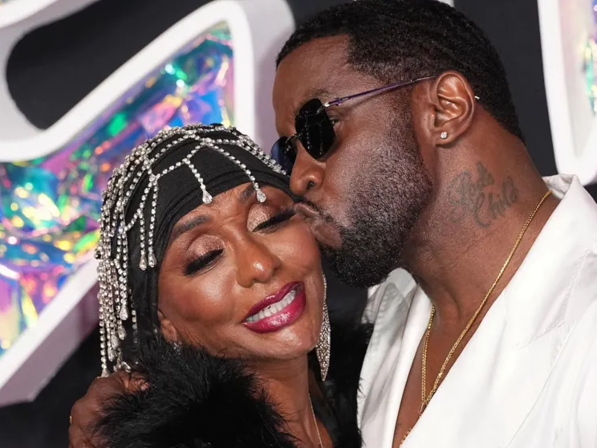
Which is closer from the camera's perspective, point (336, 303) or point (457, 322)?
point (457, 322)

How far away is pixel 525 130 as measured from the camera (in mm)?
2717

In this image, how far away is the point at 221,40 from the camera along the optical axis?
2.81 meters

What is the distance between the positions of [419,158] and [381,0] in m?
0.47

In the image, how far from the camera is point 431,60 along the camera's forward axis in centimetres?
204

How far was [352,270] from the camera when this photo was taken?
2075 mm

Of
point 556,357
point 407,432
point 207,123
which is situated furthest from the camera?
point 207,123

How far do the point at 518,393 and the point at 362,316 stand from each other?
921 mm

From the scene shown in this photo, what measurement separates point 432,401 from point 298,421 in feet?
1.43

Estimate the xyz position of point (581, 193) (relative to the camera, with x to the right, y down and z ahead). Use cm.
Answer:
(65, -7, 193)

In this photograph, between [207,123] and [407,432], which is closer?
[407,432]

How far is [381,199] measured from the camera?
2.00 meters

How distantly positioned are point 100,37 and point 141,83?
19.0 inches

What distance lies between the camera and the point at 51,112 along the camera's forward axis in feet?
10.7

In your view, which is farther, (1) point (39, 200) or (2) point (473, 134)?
(1) point (39, 200)

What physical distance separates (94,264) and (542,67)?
1620 mm

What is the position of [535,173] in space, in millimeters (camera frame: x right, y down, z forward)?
(578, -124, 2048)

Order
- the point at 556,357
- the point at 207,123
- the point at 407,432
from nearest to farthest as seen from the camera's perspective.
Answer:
the point at 556,357
the point at 407,432
the point at 207,123

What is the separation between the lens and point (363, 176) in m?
2.01

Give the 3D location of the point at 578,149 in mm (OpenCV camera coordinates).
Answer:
(798, -211, 2387)

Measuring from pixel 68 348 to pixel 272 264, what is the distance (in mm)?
1362

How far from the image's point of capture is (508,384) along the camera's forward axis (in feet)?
5.93

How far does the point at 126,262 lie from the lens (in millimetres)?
2191
